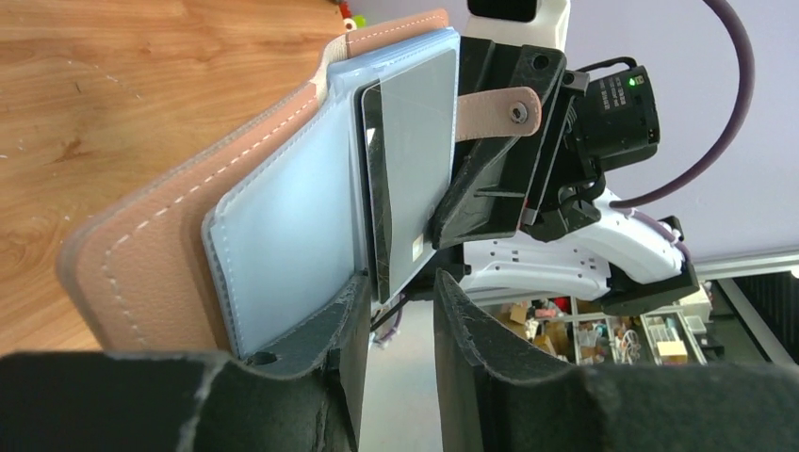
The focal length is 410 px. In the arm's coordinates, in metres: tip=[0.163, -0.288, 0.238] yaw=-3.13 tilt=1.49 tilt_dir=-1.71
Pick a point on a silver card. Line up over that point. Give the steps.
Silver card: pixel (415, 160)
Going straight down, the gripper lands at: (390, 280)
Error right in the picture ≈ -0.022 m, ignoring height (the point only appears right of the landing spot because of the viewpoint)
Error up in the picture ≈ 0.034 m
Picture right, in the arm's axes = (cos(yaw), sin(yaw)) = (cos(-3.13), sin(-3.13)) = (-1.000, -0.012)
Picture up, in the arm's axes = (-sin(yaw), cos(yaw)) = (0.012, -1.000)
Move = error right · picture right + error up · picture up = -0.022 · (-1.000, -0.012) + 0.034 · (0.012, -1.000) = (0.022, -0.034) m
New position = tip + move = (0.163, -0.288) + (0.022, -0.034) = (0.185, -0.322) m
Distance to move = √(0.022² + (-0.034)²) = 0.040 m
Lined up before the move (within 0.02 m)? 0.040 ≥ 0.02, so no
